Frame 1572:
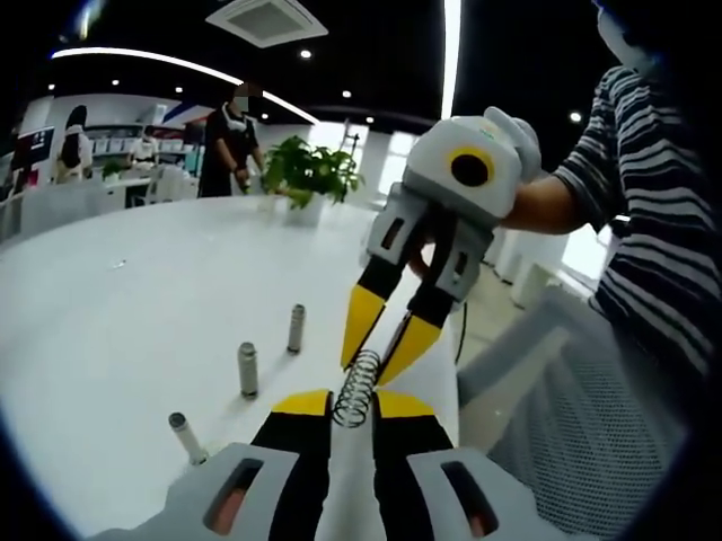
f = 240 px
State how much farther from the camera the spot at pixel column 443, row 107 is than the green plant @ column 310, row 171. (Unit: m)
2.173m
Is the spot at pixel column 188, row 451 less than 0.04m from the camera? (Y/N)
N
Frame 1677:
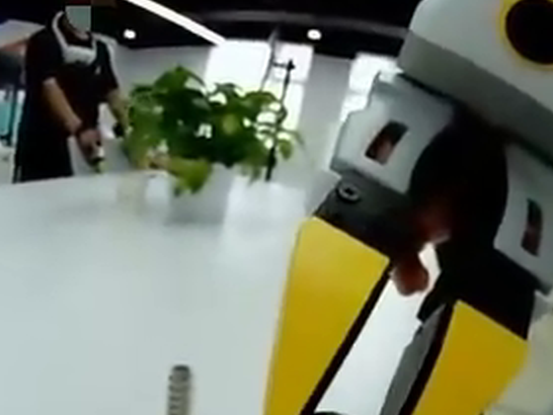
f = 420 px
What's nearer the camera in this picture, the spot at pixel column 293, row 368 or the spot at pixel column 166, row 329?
The spot at pixel column 293, row 368
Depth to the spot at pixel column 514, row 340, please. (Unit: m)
0.078m
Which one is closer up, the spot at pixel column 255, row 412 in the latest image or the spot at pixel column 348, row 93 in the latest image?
The spot at pixel column 255, row 412 in the latest image
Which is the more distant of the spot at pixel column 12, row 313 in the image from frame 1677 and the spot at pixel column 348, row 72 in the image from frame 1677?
The spot at pixel column 348, row 72 in the image from frame 1677
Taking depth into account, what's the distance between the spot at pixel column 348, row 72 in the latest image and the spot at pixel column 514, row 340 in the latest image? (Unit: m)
5.006m
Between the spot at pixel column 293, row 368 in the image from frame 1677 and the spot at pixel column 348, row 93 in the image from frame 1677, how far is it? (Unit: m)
4.934m
